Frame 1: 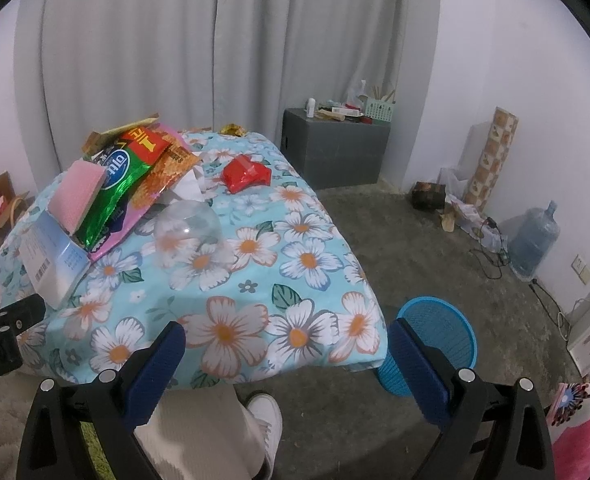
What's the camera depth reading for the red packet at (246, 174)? 0.32 metres
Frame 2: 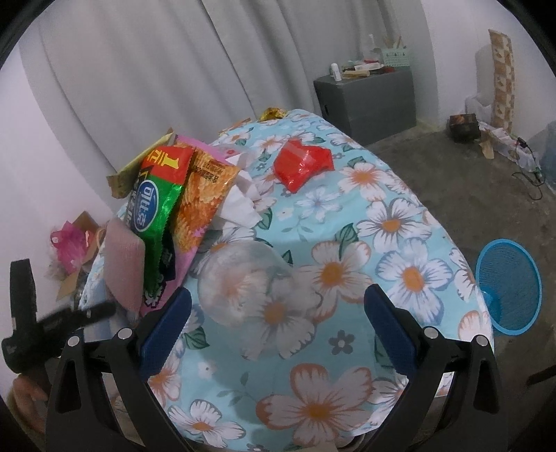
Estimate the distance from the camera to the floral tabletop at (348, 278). 0.14 metres
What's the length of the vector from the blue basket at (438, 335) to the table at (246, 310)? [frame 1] 0.64 metres
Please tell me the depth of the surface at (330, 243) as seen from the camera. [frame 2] 0.17 metres
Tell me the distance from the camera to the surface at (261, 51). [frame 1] 0.95 metres
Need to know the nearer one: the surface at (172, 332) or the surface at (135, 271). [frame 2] the surface at (172, 332)
